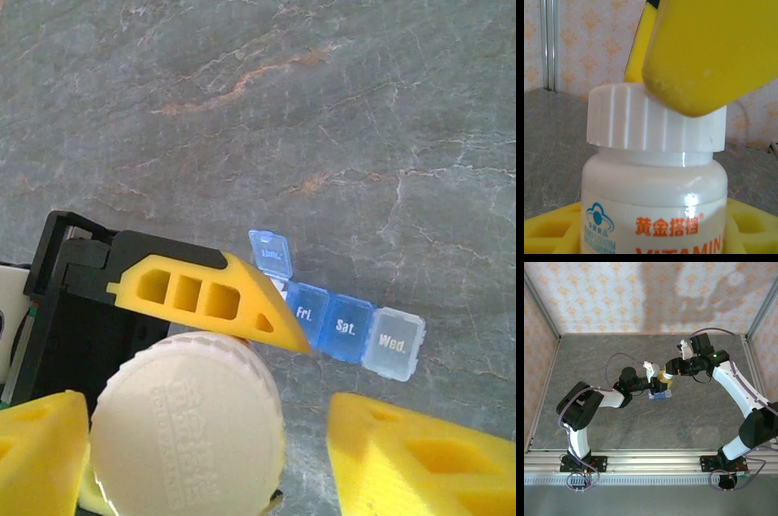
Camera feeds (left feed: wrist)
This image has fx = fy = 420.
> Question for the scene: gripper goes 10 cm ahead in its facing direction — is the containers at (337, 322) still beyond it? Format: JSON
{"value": true}
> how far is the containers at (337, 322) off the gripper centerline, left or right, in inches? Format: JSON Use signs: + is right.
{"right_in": 3.3}
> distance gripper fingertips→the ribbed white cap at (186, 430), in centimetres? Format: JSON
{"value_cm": 1.0}
